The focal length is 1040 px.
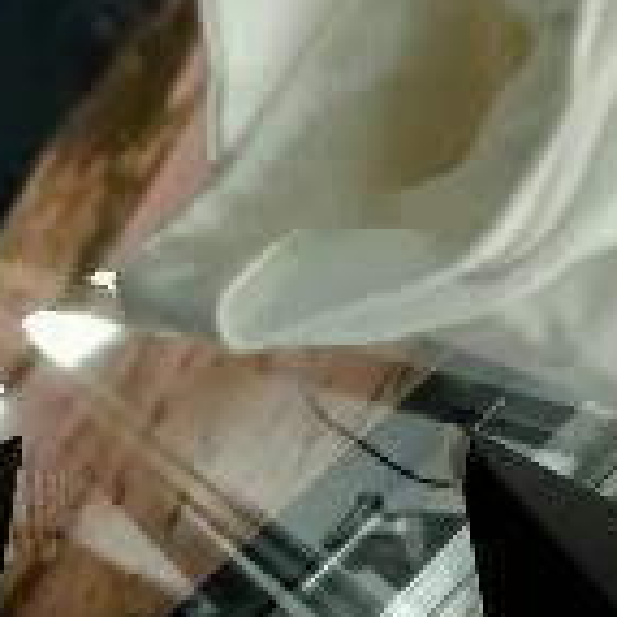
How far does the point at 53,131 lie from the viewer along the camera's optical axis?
7.70 inches

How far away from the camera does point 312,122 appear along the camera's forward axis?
0.253 metres

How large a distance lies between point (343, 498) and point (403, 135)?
0.428 ft

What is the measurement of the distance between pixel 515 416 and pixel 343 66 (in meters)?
0.215

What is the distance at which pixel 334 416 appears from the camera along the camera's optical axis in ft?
1.051

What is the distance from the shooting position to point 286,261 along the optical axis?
0.862 feet

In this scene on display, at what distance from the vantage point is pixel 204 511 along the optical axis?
11.44 inches

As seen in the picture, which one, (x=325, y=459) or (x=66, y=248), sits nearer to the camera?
(x=66, y=248)

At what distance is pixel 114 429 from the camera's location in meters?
0.246

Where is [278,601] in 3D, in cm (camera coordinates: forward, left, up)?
(34.6, 1.0, -9.8)

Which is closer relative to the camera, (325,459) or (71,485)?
(71,485)

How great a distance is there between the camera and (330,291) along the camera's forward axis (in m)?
0.267

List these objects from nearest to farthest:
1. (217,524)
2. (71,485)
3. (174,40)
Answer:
(71,485) → (174,40) → (217,524)

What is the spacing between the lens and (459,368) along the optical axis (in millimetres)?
370

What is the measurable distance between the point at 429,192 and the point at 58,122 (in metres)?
0.122

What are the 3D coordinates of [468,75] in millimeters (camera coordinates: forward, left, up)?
(283, -43, 63)

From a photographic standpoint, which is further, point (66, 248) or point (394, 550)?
point (394, 550)

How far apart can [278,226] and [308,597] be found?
6.24 inches

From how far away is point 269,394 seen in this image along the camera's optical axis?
0.289m

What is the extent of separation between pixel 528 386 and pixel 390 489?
0.276 feet

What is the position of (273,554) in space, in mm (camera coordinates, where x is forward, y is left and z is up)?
(330, 11, -79)

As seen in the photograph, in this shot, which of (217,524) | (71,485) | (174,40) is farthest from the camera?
(217,524)

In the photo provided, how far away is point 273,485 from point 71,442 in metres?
0.090
